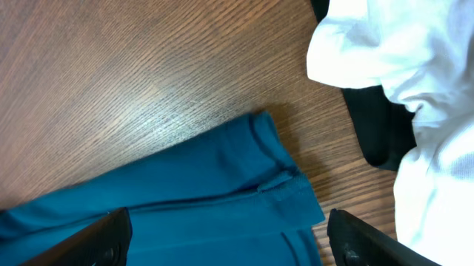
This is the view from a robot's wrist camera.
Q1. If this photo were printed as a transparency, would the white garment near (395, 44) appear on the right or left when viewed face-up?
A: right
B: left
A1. A

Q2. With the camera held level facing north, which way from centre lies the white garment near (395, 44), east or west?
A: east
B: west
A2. A

